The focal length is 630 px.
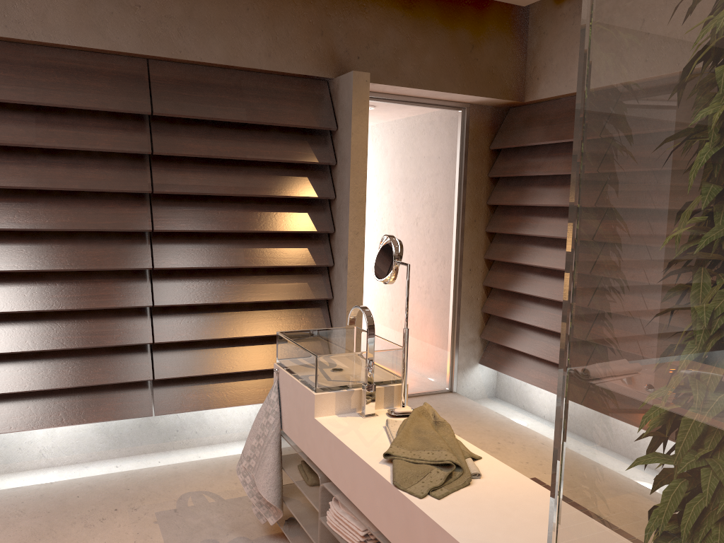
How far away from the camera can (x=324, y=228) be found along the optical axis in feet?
11.5

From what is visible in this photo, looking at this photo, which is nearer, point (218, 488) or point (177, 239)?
point (218, 488)

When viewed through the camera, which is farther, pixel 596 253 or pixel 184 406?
pixel 184 406

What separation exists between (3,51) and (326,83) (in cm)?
160

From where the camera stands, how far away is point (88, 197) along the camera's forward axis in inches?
119

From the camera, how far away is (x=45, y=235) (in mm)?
2976

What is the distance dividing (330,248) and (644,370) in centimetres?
280

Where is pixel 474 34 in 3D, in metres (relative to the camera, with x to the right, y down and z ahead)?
(0.69, -1.46, 3.88)

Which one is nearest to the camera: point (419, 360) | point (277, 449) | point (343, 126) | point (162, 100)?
point (277, 449)

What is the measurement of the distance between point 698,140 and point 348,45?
298 cm

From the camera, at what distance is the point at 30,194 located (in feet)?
9.61

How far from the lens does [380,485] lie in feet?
5.34

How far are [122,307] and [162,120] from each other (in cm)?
96

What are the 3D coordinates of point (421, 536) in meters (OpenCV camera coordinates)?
(0.14, 0.61, 1.45)

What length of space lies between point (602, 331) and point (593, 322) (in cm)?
2

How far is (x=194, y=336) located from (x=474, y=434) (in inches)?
66.2

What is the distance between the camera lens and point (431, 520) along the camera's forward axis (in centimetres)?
141

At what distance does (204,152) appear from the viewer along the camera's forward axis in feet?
10.4

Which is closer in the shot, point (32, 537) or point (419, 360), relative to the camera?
point (32, 537)

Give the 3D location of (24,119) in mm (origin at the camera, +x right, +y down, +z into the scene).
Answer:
(-1542, -693, 2864)

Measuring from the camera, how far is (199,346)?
3343 millimetres

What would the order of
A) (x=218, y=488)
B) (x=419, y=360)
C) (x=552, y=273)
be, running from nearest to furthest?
(x=218, y=488) → (x=552, y=273) → (x=419, y=360)

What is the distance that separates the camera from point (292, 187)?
11.2 feet
